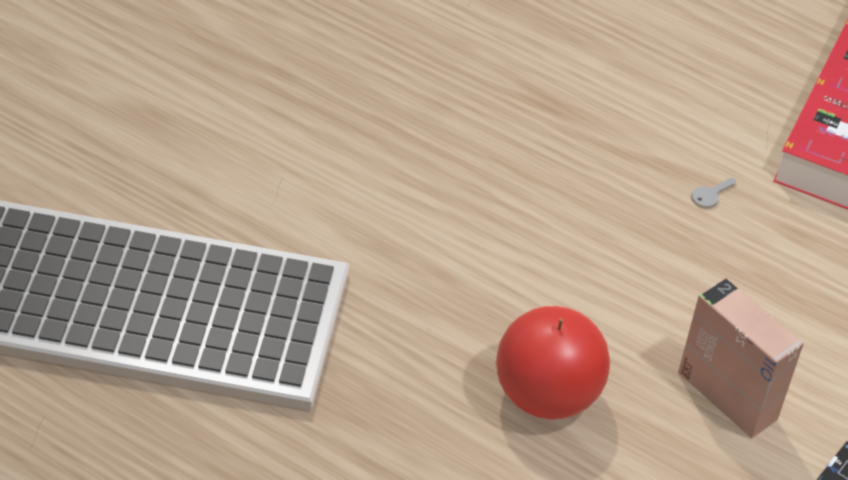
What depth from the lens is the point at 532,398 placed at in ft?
4.371

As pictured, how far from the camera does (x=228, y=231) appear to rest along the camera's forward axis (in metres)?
1.468

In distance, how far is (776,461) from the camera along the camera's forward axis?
4.469 ft

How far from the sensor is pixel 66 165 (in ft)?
4.926

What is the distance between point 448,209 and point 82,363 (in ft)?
1.010

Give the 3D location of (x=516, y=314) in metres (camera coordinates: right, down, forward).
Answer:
(0.067, 0.054, 1.434)

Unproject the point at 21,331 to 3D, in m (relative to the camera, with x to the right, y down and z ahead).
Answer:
(-0.280, 0.064, 1.370)

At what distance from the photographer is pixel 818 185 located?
1.526 meters

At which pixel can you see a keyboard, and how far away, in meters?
(166, 305), 1.395 meters

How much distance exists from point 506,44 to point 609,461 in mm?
421

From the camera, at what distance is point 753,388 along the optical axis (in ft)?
4.406

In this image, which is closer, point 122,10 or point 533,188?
point 533,188

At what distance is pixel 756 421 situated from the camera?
1358mm

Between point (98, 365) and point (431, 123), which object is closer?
point (98, 365)

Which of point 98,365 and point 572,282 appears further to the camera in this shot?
point 572,282

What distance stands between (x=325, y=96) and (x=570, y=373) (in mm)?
367

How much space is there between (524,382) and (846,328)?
0.891 feet

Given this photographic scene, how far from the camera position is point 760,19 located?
166.9 centimetres
